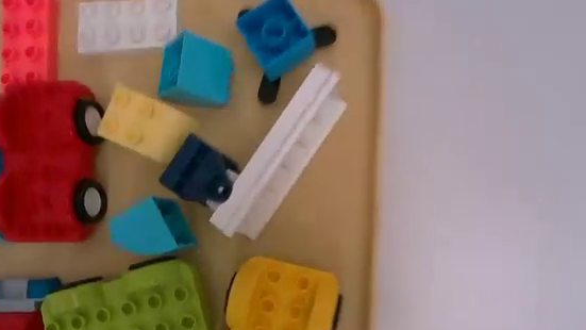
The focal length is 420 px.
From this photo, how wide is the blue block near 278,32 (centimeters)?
3cm.
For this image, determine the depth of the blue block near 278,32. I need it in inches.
9in.
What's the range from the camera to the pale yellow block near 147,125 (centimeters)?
24cm.
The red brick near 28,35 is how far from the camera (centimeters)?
26cm.
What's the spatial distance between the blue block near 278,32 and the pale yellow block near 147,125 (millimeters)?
90mm.
